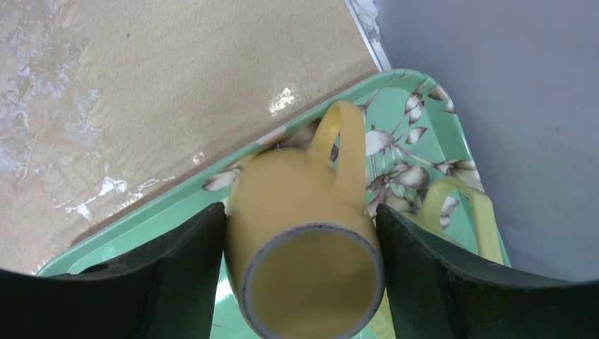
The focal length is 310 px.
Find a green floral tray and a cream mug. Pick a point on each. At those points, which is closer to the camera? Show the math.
Green floral tray: pixel (417, 147), depth ≈ 22.3 cm
Cream mug: pixel (302, 250), depth ≈ 10.8 cm
Compare the depths: 10.8 < 22.3
Answer: cream mug
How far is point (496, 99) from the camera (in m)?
0.181
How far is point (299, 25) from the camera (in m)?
0.193
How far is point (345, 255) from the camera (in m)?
0.111
